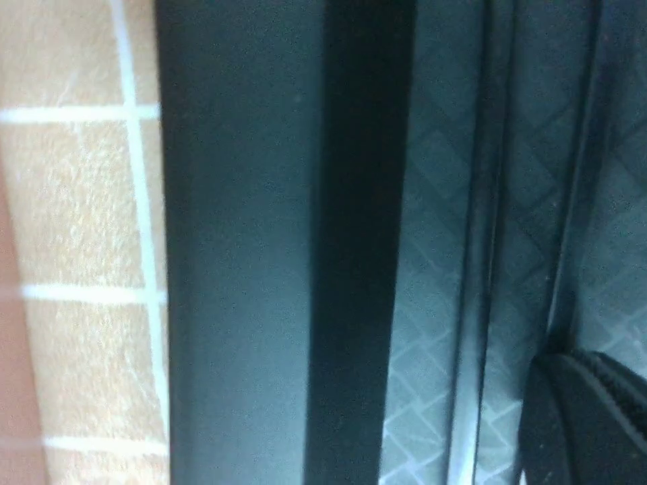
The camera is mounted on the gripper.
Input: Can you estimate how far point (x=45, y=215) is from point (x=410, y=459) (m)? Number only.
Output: 0.097
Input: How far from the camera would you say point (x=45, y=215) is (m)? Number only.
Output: 0.136
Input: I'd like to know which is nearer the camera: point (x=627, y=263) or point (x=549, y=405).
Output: point (x=549, y=405)
